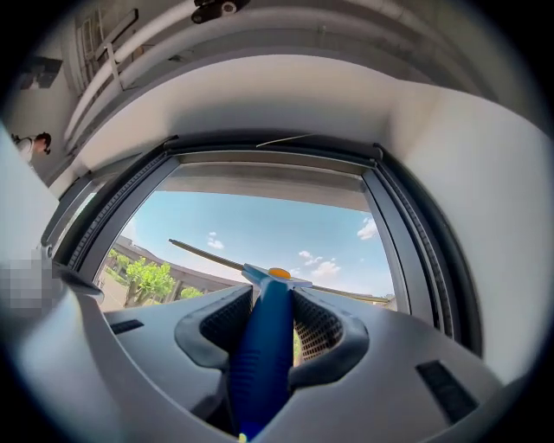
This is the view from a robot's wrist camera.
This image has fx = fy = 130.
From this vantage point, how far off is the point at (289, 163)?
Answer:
Around 44.9 cm.
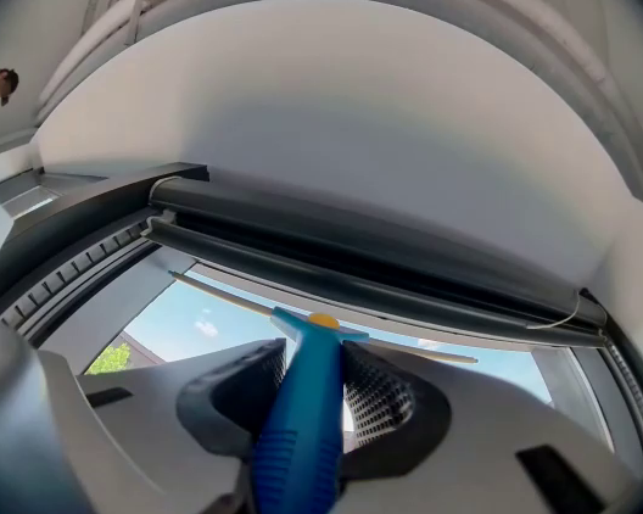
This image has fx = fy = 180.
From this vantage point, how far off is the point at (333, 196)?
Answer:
Around 23.2 cm.
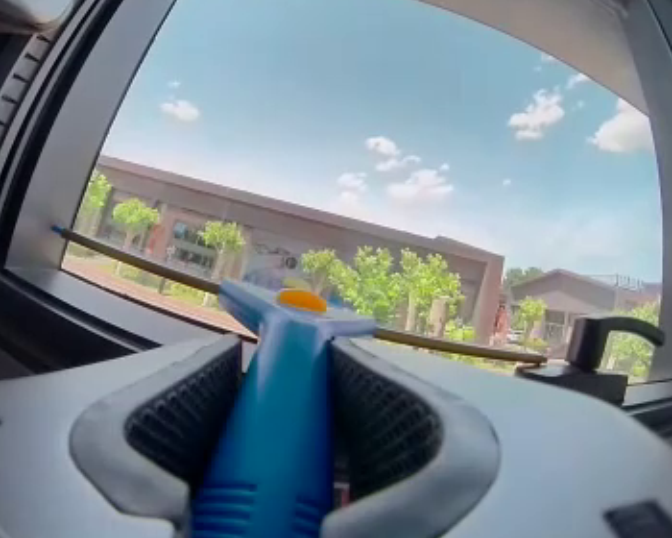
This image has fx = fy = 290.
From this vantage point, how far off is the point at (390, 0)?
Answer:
Around 32.1 cm.
